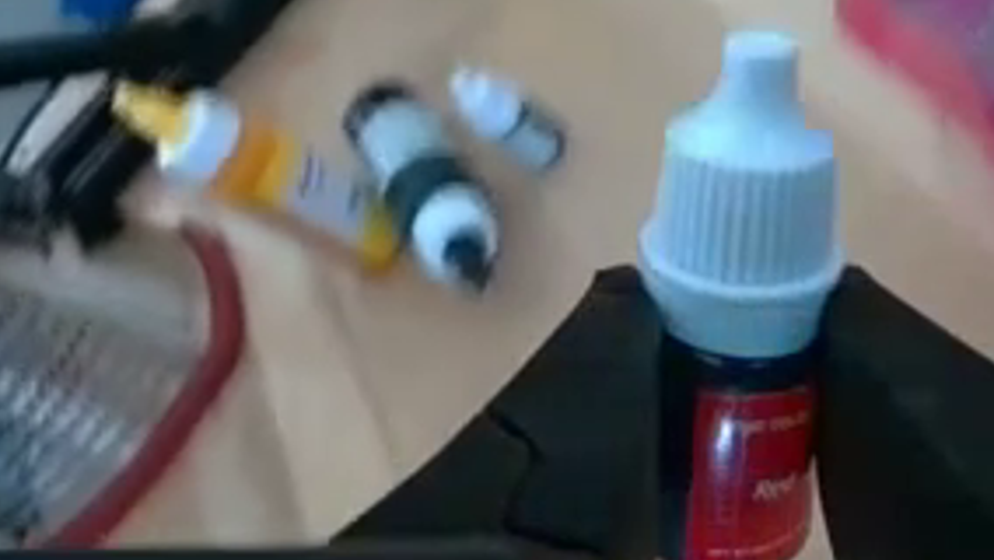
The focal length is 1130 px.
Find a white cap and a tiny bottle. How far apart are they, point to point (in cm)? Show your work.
White cap: at (736, 239), depth ~ 9.0 cm
Tiny bottle: at (505, 117), depth ~ 39.6 cm
Offset in the image plane ~ 4.8 cm
Depth offset = 39.6 - 9.0 = 30.6 cm
Distance = sqrt(offset in the image plane**2 + depth offset**2) = sqrt(4.8**2 + 30.6**2) = 31.0 cm
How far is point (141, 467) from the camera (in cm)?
47.0
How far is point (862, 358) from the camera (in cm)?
8.4
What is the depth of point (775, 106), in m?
0.091
